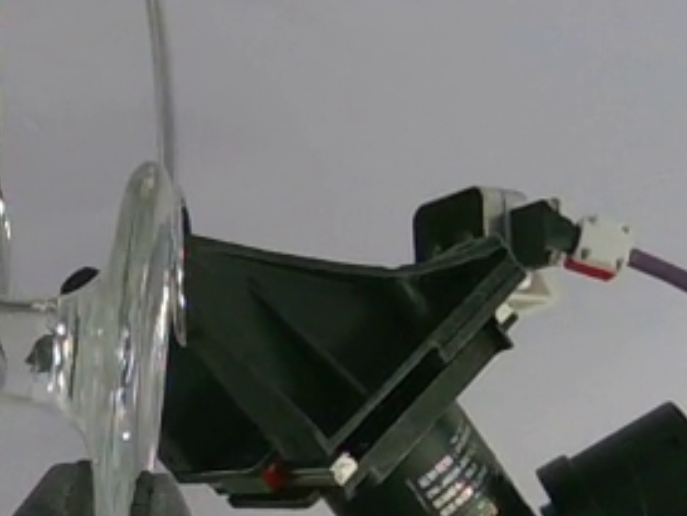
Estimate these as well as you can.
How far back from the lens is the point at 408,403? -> 332 millimeters
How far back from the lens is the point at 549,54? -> 624 millimeters
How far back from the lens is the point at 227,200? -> 628 millimeters
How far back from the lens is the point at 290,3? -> 600 millimeters
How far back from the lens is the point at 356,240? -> 646 millimeters
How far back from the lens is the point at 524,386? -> 724 millimeters
